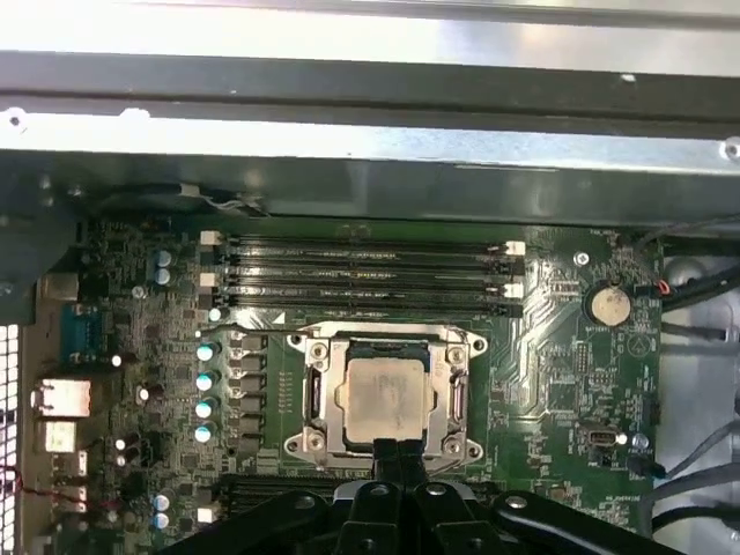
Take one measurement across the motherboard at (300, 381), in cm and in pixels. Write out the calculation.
True size: about 30.2 cm
Edge pixels: (38, 387), (656, 375)
Apparent size = sqrt((656 - 38)^2 + (387 - 375)^2) = 618 px
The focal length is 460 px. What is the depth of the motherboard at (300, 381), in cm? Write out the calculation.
Depth = focal length * true size / apparent size = 460 * 30.2 / 618 = 22.5 cm
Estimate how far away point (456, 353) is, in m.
0.231
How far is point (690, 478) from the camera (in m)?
0.203
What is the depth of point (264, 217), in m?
0.235
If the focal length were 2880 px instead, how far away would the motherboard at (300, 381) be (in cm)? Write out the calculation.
Depth = focal length * true size / apparent size = 2880 * 30.2 / 618 = 140.7 cm
